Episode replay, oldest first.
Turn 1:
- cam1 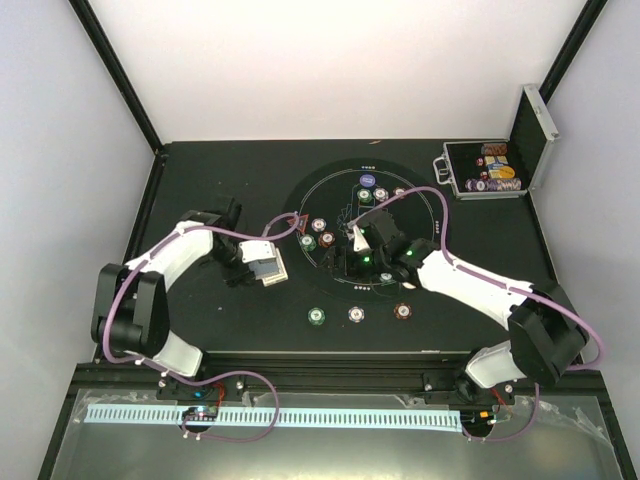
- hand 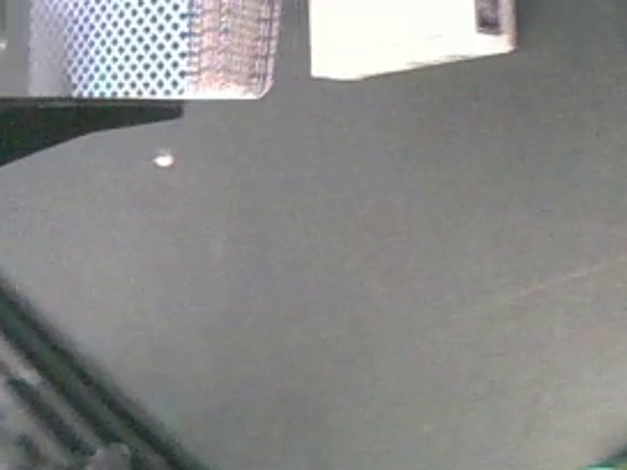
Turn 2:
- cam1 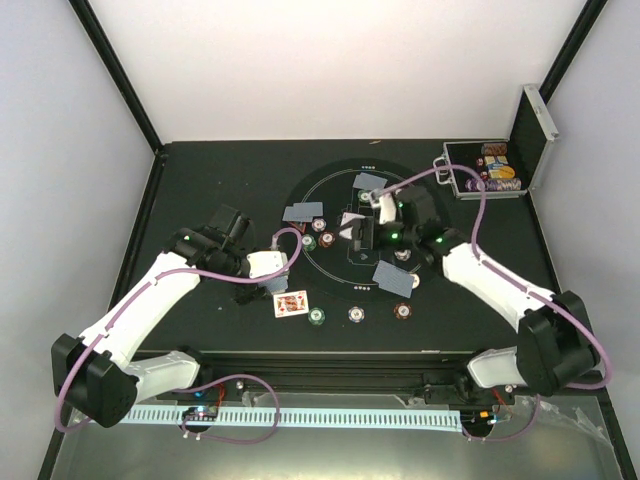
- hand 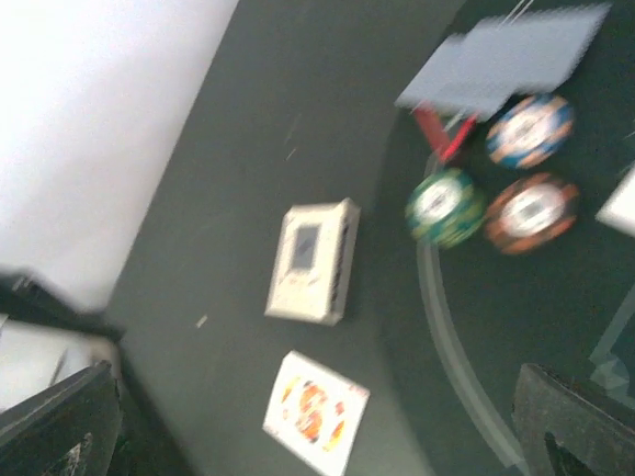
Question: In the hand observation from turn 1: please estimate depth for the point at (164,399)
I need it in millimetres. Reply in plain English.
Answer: About 405 mm from the camera.

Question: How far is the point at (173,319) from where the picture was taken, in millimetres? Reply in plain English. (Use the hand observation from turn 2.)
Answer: 496 mm.

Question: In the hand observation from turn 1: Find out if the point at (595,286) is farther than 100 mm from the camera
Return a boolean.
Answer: true

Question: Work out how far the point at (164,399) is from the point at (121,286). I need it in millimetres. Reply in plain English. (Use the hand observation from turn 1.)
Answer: Roughly 58 mm in a straight line.

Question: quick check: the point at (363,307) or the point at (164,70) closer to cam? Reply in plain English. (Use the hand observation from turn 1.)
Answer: The point at (164,70) is the nearer one.

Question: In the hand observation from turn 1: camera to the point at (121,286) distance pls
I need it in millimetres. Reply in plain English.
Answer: Somewhere near 429 mm.

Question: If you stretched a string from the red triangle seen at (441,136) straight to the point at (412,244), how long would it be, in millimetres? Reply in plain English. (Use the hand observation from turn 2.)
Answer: ~77 mm

